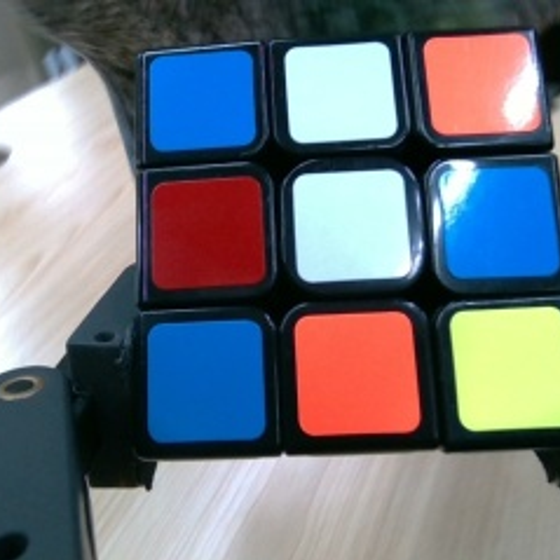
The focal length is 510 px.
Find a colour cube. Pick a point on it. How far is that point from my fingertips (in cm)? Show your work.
Where the fingertips would meet: at (321, 314), depth: about 11.4 cm
Colour cube: at (357, 291), depth: about 7.7 cm
Forward = object depth - fingertip depth = 7.7 - 11.4 = -3.7 cm
Right of the fingertips: about 0.2 cm
Down from the fingertips: about -0.6 cm
Total distance = sqrt(forward^2 + right^2 + down^2) = sqrt((-3.7)^2 + 0.2^2 + (-0.6)^2) = 3.8 cm
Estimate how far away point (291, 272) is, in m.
0.08
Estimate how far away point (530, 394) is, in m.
0.07
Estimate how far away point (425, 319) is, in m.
0.07
